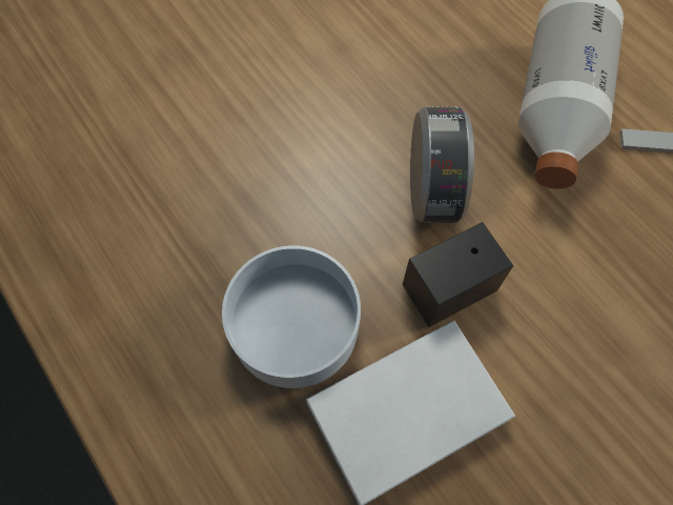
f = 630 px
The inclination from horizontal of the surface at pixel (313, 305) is 0 deg.
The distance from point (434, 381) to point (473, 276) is 7.6cm.
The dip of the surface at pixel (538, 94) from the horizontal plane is 51 deg.
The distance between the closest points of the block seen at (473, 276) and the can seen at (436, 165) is 1.3cm.
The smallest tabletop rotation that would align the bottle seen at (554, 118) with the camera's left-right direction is 75 deg.
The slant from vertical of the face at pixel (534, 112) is 25 deg.
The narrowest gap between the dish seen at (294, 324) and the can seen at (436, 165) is 6.8cm.
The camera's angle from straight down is 24 deg.
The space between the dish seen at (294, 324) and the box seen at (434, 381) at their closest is 0.9cm.
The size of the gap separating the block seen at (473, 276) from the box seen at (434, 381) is 0.7cm.
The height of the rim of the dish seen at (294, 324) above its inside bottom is 2.8cm.
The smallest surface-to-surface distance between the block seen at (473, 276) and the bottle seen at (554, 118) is 6.8cm.
